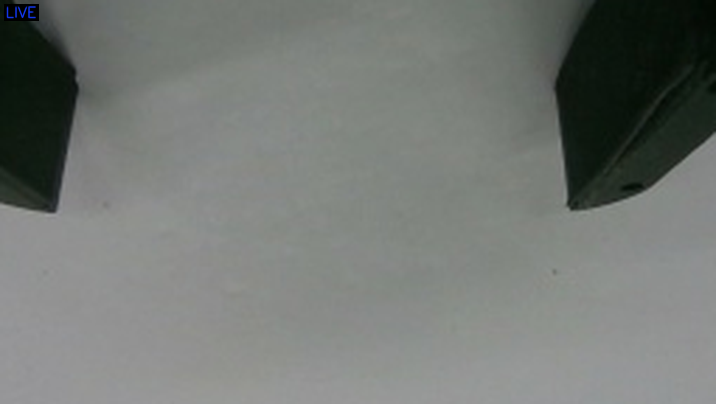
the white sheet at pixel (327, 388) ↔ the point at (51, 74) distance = 10 cm.
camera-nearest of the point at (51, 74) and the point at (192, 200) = The point at (51, 74).
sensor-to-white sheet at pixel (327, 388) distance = 16 cm.
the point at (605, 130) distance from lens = 8 cm.
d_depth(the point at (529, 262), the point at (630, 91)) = 7 cm.
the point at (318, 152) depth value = 14 cm.
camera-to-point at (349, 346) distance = 16 cm.
